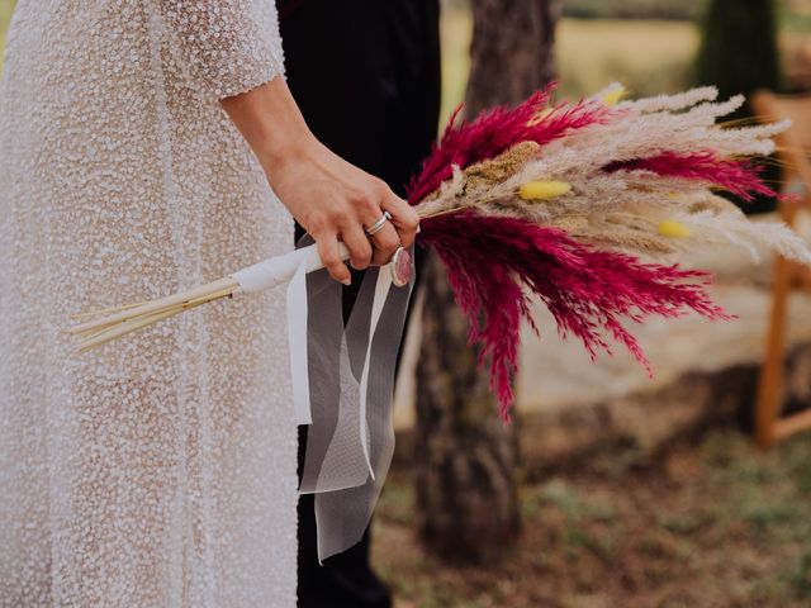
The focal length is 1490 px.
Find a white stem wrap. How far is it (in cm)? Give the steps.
Position in the image: (280, 269)
Endpoints: (238, 283), (345, 247)
Span in pixels = sqrt((345 - 238)^2 + (283 - 247)^2) = 113 px
Physical span: about 8.5 cm
Distance = focal length * physical span / span in pixels = 1490 * 8.5 / 113 = 112.1 cm
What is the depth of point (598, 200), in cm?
119.7
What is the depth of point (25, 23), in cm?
116.7
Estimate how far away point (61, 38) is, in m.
1.134
